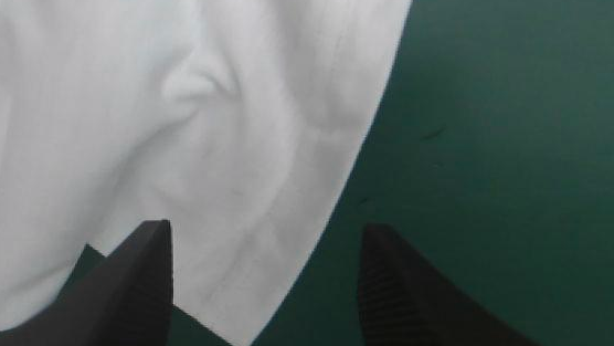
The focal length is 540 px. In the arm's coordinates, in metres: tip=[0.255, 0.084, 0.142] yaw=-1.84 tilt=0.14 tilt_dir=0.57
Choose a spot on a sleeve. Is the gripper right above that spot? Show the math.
Sleeve: at (237, 311)
Going straight down, the gripper lands at: (283, 168)
Offset right in the image: about -0.015 m
Offset up in the image: about -0.054 m
Image right, in the arm's axes = (cos(yaw), sin(yaw)) = (cos(-1.84), sin(-1.84)) = (-0.266, -0.964)
Image up, in the arm's axes = (-sin(yaw), cos(yaw)) = (0.964, -0.266)
Move = offset right * image right + offset up * image up = -0.015 * (-0.266, -0.964) + (-0.054) * (0.964, -0.266) = (-0.048, 0.029) m
New position = tip + move = (0.255, 0.084) + (-0.048, 0.029) = (0.207, 0.113) m
Length of the move = sqrt((-0.048)^2 + 0.029^2) = 0.056 m
Lined up (within 0.02 m)? 0.056 >= 0.02, so no
